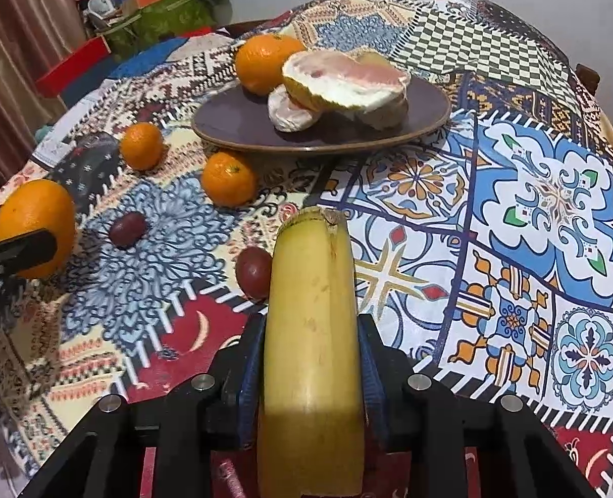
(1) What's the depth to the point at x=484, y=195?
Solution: It's roughly 6.1 inches from the lens.
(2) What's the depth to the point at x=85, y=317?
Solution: It's roughly 5.6 inches from the lens.
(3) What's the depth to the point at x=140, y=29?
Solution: It's roughly 42.5 inches from the lens.
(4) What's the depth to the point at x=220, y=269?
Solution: It's roughly 6.1 inches from the lens.
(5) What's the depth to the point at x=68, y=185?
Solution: It's roughly 8.5 inches from the lens.
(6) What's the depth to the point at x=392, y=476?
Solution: It's roughly 3.6 inches from the lens.
